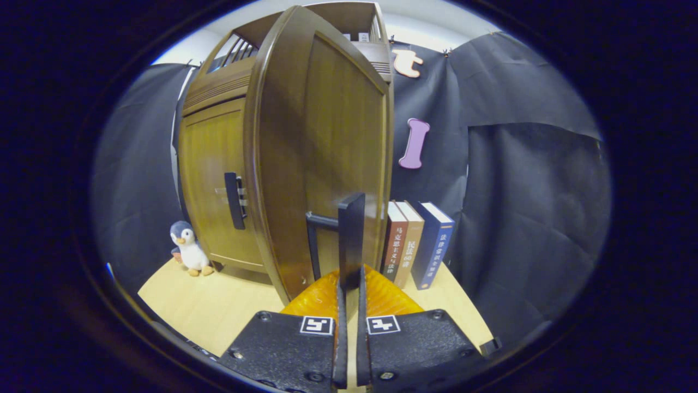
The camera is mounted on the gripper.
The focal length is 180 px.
Give the pixel coordinates of any door handle. If it isn't there, say not visible.

column 351, row 240

What is the depth value of pixel column 269, row 233, in inches?

4.1

How far away does pixel column 383, row 106 sit from the point where this was shot, in inches?

10.8

